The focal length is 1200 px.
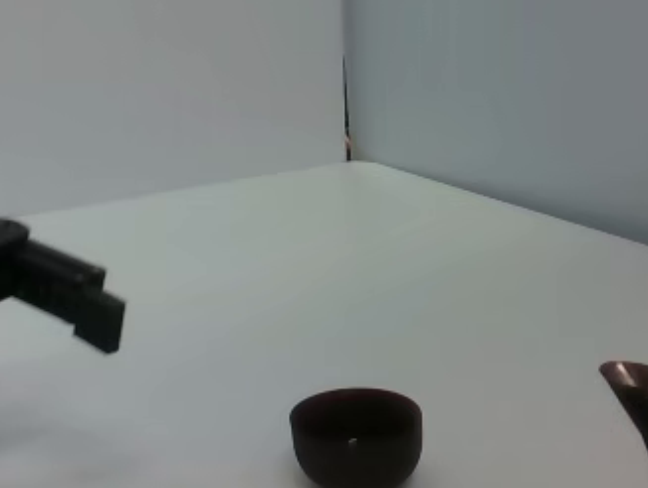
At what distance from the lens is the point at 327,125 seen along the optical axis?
1022 millimetres

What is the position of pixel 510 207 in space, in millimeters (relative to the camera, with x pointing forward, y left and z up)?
(873, -133, 27)

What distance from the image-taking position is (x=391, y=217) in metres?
0.857

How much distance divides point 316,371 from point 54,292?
0.179 metres

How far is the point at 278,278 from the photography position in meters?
0.728

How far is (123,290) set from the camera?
0.715 metres

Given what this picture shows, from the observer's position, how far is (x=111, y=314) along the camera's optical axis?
437 mm

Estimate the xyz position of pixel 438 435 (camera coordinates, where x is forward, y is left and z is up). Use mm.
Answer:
(518, -48, -81)

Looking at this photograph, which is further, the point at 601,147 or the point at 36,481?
the point at 601,147

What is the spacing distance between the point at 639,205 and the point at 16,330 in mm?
396

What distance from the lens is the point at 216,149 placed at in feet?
3.174

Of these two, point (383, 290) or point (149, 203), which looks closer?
point (383, 290)

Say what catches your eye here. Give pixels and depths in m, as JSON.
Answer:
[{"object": "teacup", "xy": [359, 443], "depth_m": 0.445}]

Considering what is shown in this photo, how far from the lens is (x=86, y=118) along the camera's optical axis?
0.899m

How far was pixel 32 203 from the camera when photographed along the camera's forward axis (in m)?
0.892

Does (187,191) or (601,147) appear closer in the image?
(601,147)

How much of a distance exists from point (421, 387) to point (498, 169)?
14.04 inches

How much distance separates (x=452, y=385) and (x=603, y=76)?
0.302m
